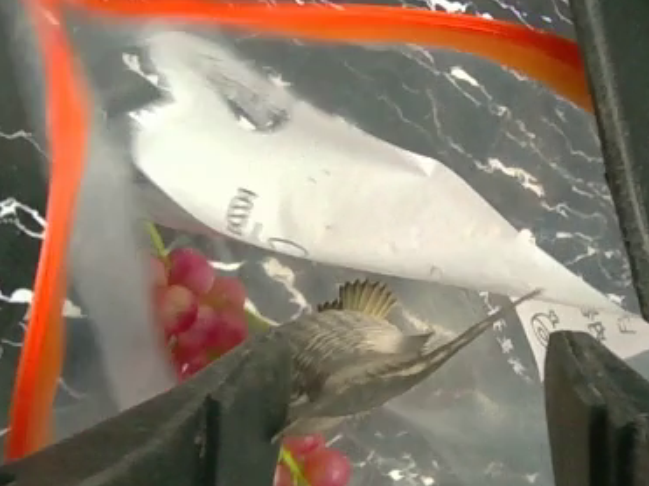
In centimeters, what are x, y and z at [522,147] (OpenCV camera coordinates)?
(15.0, -7.3, 56.3)

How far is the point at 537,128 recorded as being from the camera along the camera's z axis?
1.900ft

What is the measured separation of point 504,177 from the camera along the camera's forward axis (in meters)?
0.542

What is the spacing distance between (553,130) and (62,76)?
36.2 cm

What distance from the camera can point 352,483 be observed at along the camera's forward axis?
411mm

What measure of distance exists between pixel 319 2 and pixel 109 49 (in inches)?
5.81

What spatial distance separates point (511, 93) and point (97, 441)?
53.0 centimetres

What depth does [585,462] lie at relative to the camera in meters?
0.100

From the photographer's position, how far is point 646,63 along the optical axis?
0.410 feet

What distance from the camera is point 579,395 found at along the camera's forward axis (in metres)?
0.103

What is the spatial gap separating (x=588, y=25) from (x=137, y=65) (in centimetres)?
33.9

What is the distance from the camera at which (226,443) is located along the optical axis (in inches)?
4.18

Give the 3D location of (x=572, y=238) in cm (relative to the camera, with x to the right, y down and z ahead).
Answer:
(19.0, -0.3, 56.0)

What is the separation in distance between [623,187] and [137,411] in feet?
0.288

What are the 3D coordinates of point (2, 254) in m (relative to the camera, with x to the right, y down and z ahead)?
(-0.140, 0.005, 0.366)

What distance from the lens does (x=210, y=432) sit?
3.98 inches

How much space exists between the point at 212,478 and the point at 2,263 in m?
0.293

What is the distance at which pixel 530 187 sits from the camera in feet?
1.816
